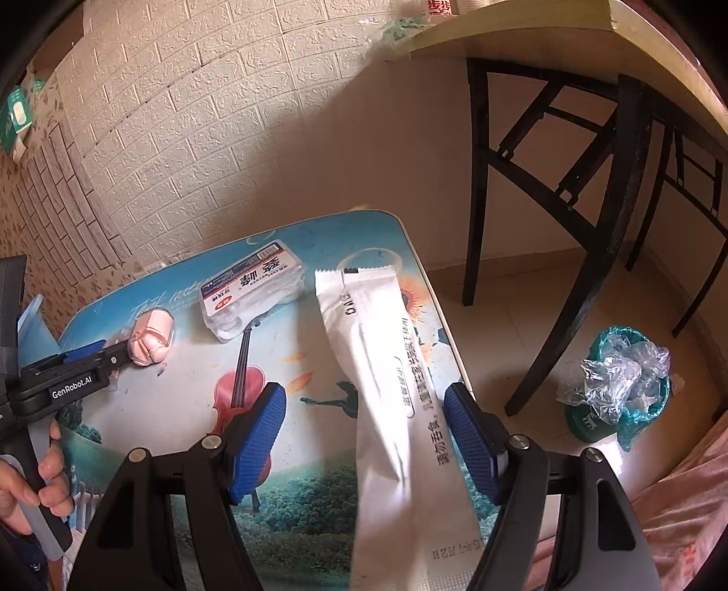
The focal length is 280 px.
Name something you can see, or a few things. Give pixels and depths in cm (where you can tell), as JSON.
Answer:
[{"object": "green bin", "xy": [624, 387]}, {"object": "long white packet", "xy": [391, 391], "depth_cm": 11.0}]

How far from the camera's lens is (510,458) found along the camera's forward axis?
6.7cm

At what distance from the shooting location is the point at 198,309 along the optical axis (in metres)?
0.209

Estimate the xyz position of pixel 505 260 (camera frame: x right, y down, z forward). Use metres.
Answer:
(0.489, -0.180, 0.871)

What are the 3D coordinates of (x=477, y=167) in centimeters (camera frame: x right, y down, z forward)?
(25.0, -32.3, 52.2)

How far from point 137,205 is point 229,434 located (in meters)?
0.878

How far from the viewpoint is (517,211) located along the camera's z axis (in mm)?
734

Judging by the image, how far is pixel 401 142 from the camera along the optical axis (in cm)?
57.6

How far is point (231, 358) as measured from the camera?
0.543ft

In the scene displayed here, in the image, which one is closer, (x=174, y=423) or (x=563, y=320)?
(x=174, y=423)

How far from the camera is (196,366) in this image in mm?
165

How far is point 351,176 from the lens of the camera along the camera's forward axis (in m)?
0.635

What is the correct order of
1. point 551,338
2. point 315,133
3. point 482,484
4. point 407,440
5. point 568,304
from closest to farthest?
point 482,484 < point 407,440 < point 568,304 < point 551,338 < point 315,133

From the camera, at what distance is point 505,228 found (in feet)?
2.561

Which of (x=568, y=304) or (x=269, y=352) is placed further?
(x=568, y=304)

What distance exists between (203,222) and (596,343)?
1031 mm

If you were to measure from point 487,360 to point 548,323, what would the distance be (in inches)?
10.36

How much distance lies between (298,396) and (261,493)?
0.183 ft
